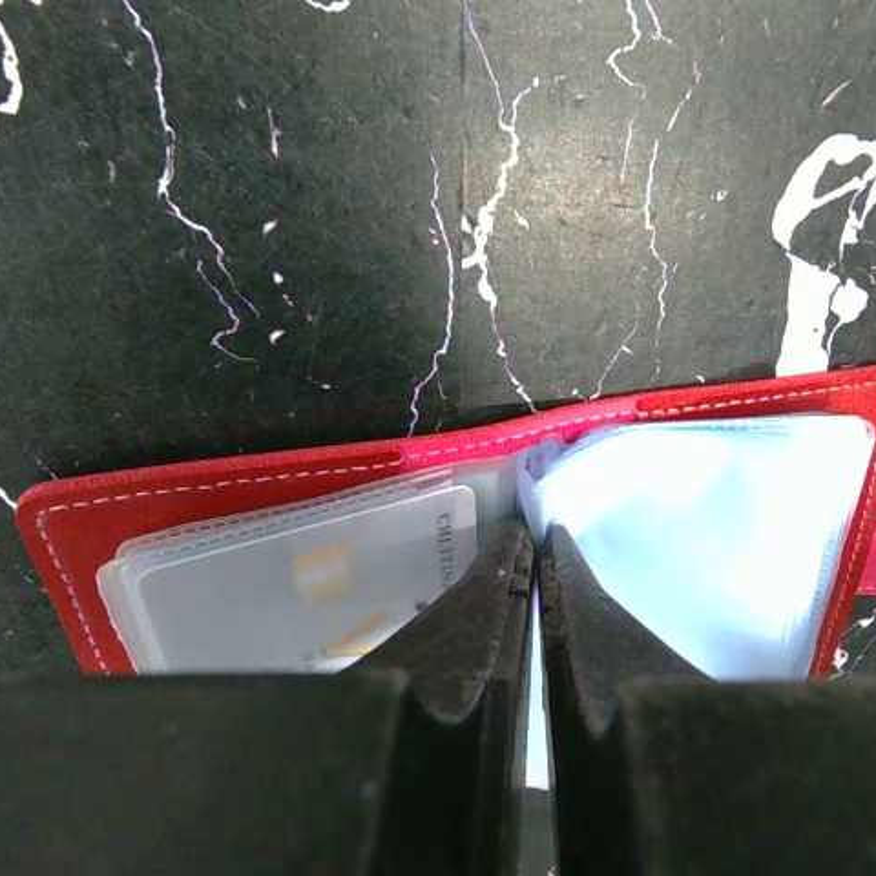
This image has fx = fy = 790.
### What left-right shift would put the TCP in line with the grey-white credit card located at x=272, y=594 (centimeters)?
left: 4.5

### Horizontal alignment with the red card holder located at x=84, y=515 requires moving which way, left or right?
left

